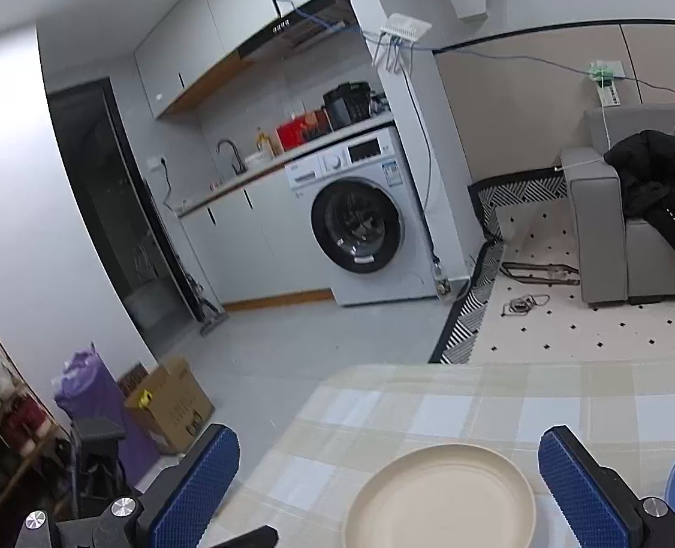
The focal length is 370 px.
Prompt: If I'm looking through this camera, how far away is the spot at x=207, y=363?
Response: About 2.332 m.

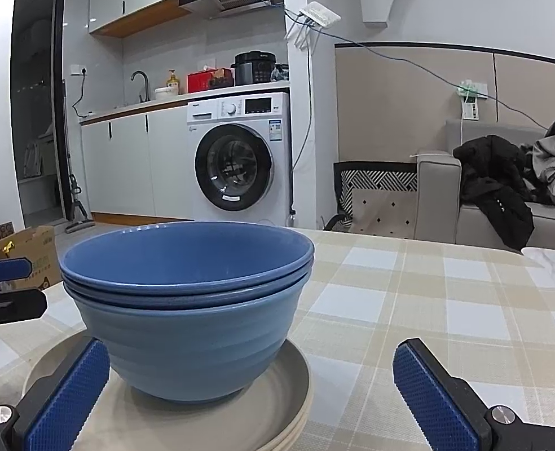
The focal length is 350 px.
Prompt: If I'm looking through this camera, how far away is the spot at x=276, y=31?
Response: About 2.410 m.

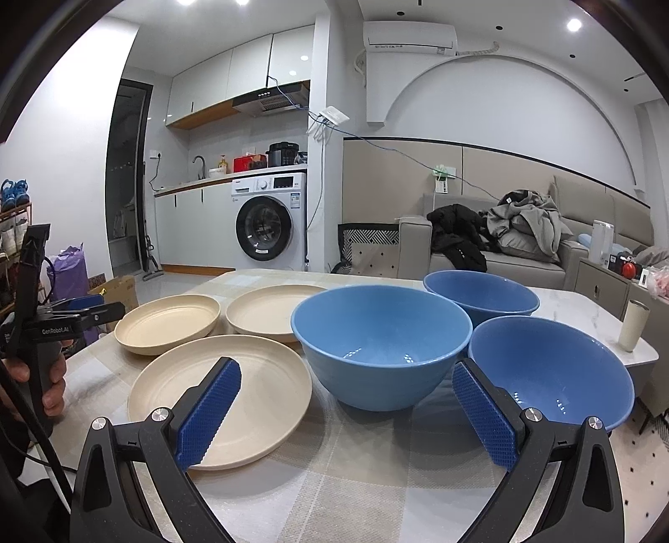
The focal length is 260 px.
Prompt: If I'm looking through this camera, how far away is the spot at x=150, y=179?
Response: About 2.196 m.

